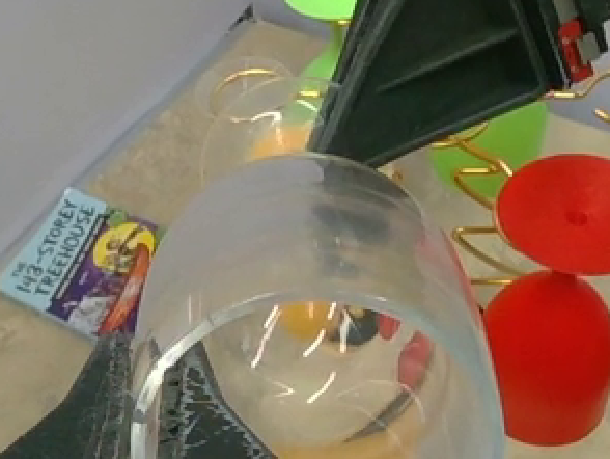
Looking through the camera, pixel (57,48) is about 77.8 centimeters away.
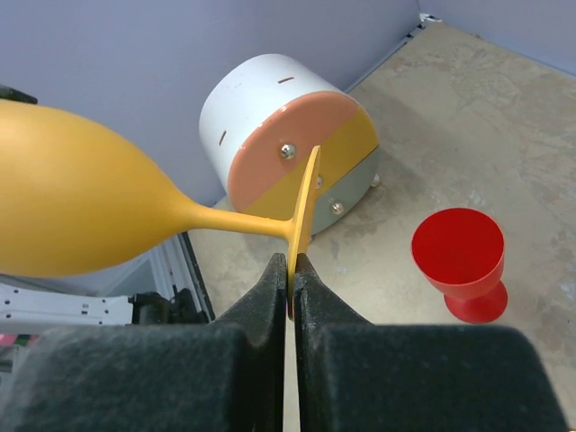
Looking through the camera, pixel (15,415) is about 3.0 centimeters away.
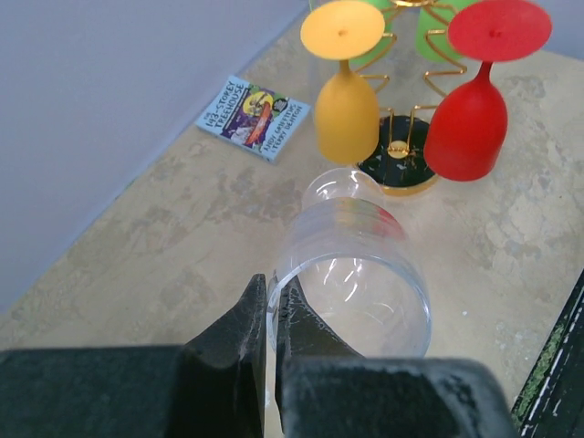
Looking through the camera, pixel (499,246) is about 51.4 centimeters away.
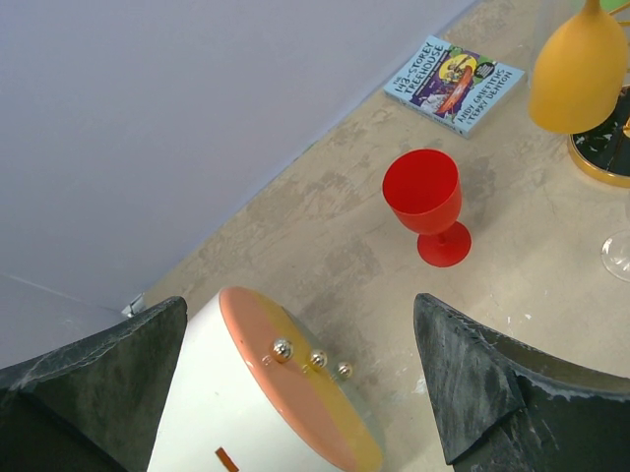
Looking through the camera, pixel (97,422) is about 8.8 centimeters away.
